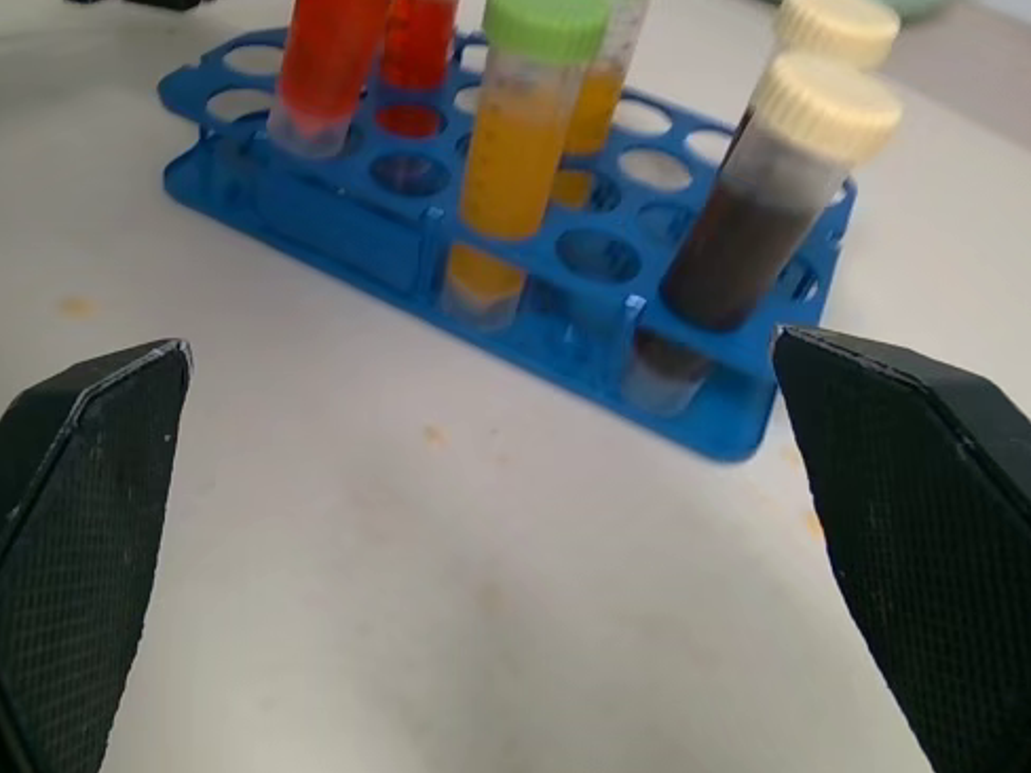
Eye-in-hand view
### Reading the image from its left edge, does the cream cap at pixel column 814, row 98 come later than the yellow-filled test tube at pixel column 541, row 22?
1) yes 2) no
1) yes

### From the camera's view, to catch the cream cap at pixel column 814, row 98 before it topples sideways into the yellow-filled test tube at pixel column 541, row 22, put the support on its right or left side?
1) right 2) left
2) left

